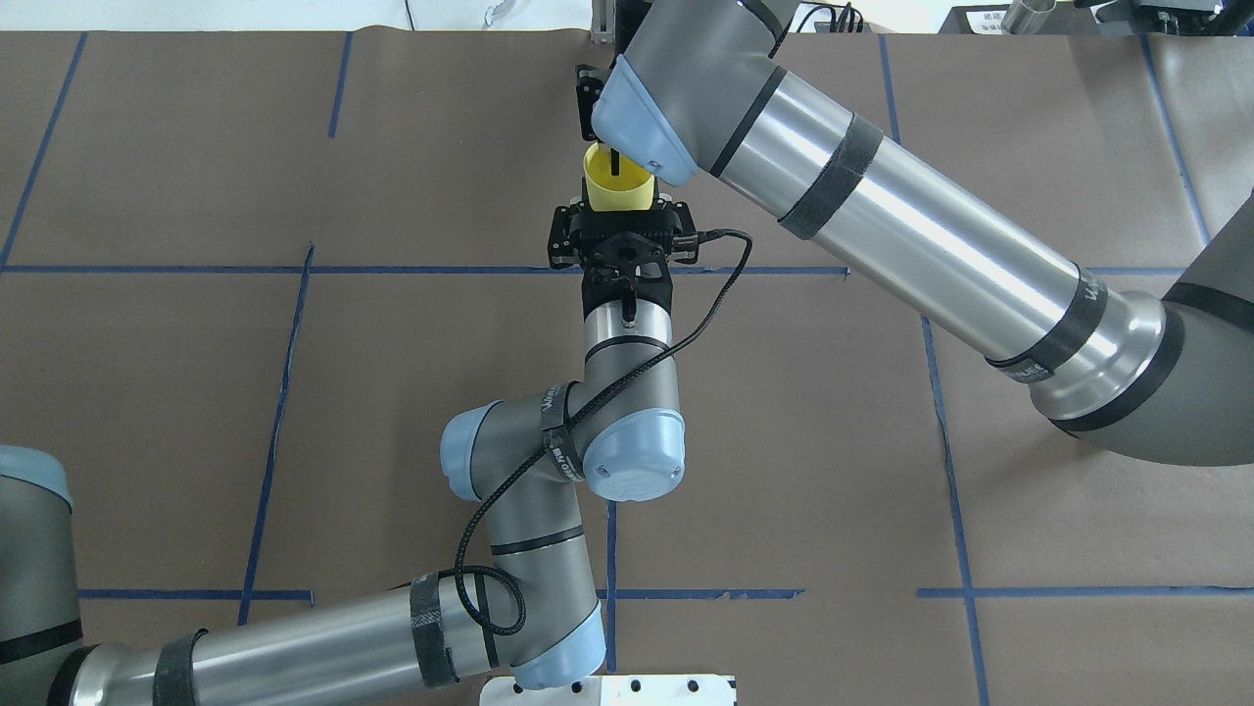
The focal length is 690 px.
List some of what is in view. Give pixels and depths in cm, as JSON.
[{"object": "small metal cup", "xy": [1023, 17], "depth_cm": 107.7}]
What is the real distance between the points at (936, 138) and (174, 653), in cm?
103.8
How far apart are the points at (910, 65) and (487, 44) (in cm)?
63.4
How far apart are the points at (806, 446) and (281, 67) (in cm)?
92.5
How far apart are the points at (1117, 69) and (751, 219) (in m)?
0.620
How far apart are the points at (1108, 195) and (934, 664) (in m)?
0.674
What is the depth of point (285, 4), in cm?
120.1
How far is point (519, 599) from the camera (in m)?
0.512
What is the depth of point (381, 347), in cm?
85.6
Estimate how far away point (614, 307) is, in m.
0.559
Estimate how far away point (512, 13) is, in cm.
119.5
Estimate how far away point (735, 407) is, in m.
0.833
